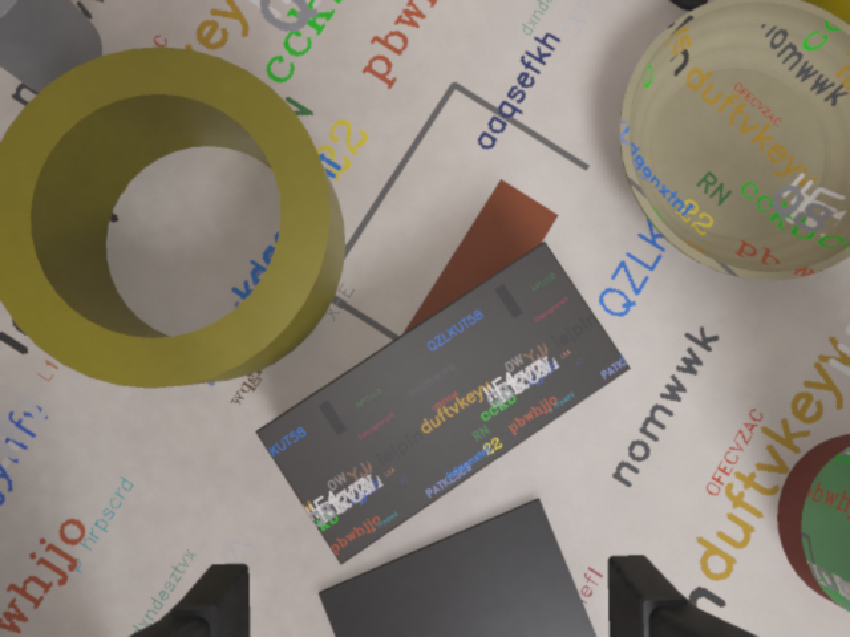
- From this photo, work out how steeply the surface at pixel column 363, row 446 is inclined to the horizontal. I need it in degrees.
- about 0°
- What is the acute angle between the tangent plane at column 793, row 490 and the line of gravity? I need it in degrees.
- about 0°
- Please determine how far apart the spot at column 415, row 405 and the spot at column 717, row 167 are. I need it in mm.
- about 152 mm
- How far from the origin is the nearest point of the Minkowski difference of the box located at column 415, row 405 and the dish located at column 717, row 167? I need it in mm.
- about 40 mm
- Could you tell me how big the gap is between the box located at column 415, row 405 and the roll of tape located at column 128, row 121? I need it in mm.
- about 19 mm
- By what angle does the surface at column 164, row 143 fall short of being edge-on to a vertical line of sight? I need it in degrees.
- about 0°
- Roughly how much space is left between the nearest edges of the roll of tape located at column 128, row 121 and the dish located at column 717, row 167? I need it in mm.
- about 104 mm
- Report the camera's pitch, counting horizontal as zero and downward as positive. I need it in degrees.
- about 86°
